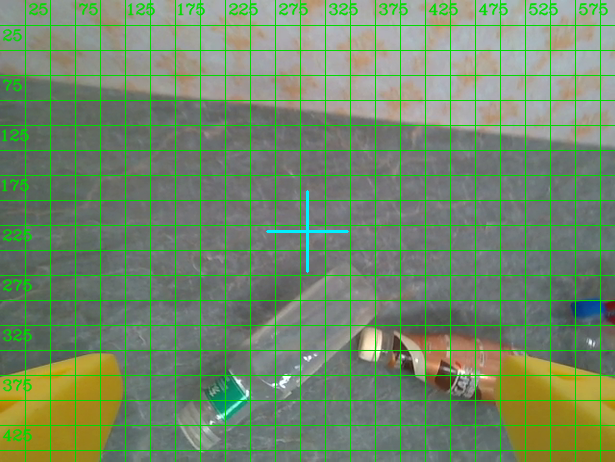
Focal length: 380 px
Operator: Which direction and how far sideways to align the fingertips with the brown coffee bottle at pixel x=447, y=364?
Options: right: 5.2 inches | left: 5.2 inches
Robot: right: 5.2 inches
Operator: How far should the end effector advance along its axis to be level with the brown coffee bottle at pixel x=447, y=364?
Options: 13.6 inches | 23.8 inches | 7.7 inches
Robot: 7.7 inches
